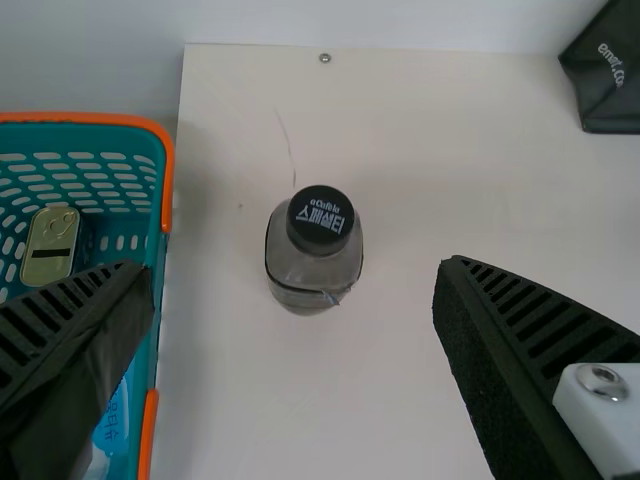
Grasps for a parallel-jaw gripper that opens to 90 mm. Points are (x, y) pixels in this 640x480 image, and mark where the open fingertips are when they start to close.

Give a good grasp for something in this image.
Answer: [[266, 212], [370, 233]]

